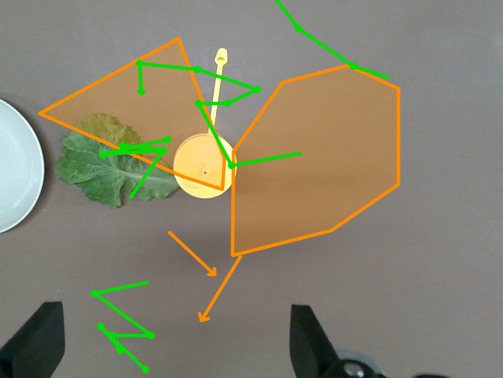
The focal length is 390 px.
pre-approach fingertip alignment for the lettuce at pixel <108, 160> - Left by 117 millimetres, then up by 36 millimetres.
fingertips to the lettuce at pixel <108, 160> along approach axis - 365 millimetres.
